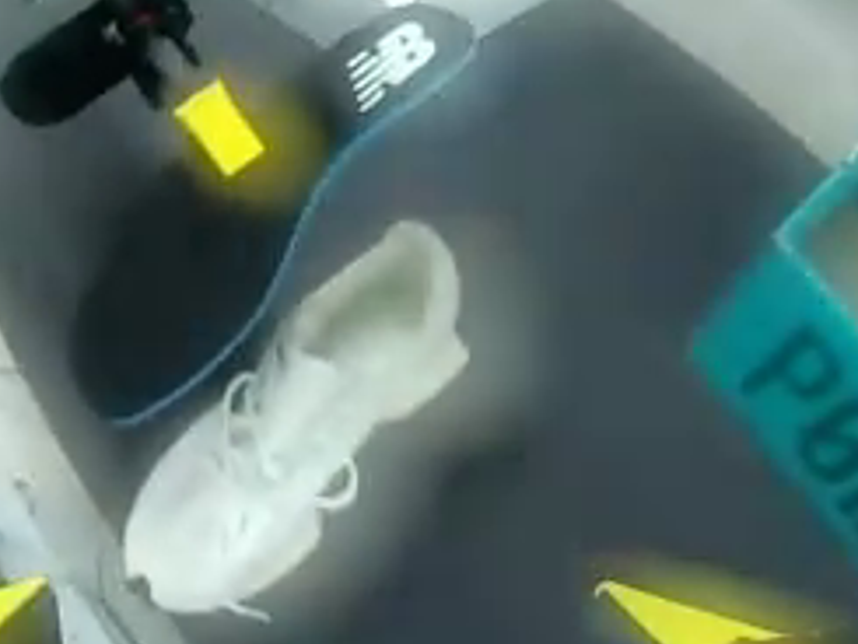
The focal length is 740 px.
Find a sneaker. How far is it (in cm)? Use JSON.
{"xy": [281, 418], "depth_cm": 40.7}
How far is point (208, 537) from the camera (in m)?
0.417
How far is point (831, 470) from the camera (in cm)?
42.9
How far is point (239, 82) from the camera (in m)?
0.670
